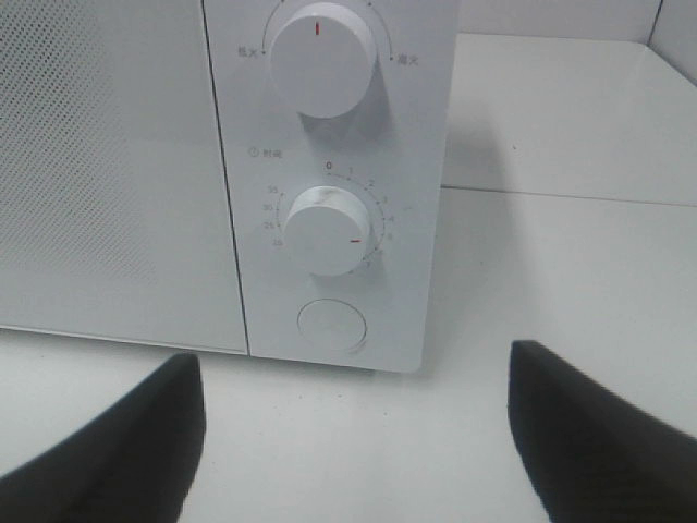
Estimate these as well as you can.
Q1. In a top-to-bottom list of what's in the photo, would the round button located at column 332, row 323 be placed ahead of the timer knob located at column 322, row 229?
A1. No.

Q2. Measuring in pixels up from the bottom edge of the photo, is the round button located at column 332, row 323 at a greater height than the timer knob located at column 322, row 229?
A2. No.

